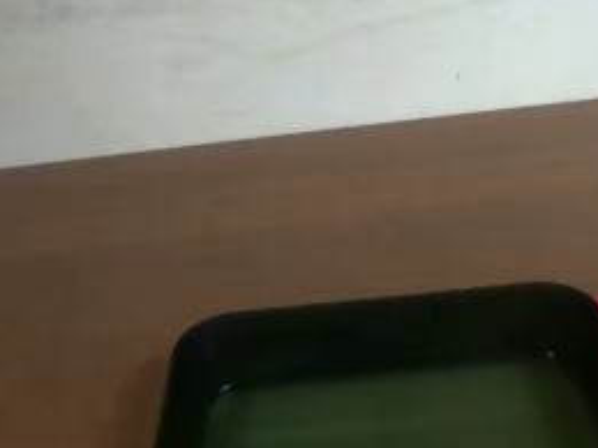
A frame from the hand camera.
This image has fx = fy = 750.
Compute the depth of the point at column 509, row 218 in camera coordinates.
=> 0.473 metres
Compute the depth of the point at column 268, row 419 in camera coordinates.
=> 0.340 metres
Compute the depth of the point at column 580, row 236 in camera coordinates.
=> 0.445 metres
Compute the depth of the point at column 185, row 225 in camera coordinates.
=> 0.510 metres
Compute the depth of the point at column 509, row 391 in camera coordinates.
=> 0.335 metres
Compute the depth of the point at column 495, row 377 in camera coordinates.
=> 0.343 metres
